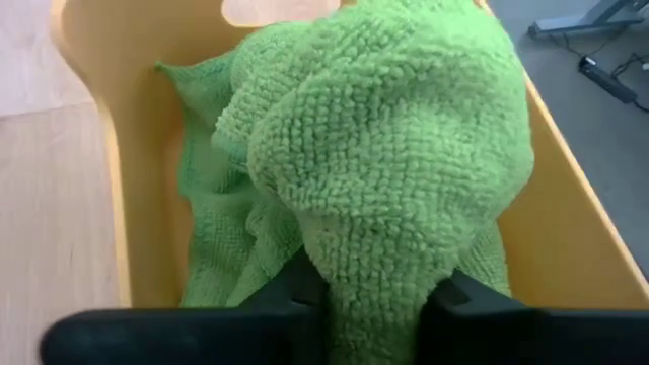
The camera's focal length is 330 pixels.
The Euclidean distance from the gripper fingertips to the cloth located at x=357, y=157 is 4.2 cm.
